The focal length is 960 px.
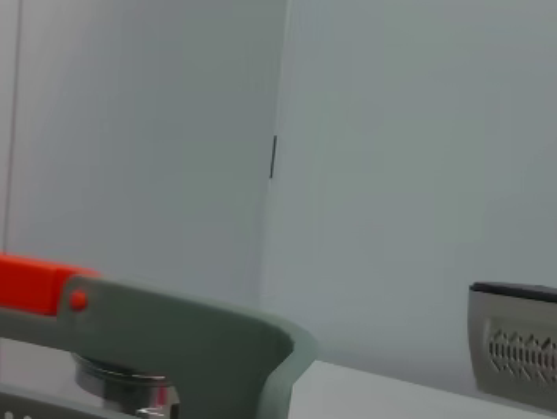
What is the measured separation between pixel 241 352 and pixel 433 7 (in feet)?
1.765

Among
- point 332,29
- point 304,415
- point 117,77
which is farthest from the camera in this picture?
point 332,29

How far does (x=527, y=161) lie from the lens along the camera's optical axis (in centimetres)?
86.1

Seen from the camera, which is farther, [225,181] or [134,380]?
[225,181]

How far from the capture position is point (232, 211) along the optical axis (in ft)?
2.821

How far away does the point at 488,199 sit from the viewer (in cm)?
87.6

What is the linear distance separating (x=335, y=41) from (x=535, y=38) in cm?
17.9

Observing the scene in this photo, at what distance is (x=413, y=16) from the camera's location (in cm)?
86.7

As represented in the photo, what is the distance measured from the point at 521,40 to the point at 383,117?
14.0 cm

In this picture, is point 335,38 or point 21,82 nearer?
point 21,82

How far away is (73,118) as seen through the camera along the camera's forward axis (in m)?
0.619

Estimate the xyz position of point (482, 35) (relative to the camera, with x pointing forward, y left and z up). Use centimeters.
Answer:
(85.4, -18.2, 15.6)

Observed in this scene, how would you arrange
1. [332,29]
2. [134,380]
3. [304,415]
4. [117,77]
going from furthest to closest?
[332,29], [304,415], [117,77], [134,380]

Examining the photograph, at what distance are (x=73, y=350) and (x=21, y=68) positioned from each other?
0.659ft

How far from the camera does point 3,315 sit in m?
0.448

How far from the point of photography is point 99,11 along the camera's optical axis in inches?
24.64

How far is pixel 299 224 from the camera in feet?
3.042

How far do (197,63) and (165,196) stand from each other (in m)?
0.108

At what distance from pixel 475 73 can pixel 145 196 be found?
0.332 meters

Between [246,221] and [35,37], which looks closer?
[35,37]

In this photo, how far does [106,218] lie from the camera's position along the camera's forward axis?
673mm

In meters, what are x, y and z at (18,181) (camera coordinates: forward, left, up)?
(0.579, 0.157, 0.017)

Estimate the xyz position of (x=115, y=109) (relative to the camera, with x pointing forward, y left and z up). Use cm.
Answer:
(66.1, 11.3, 6.9)
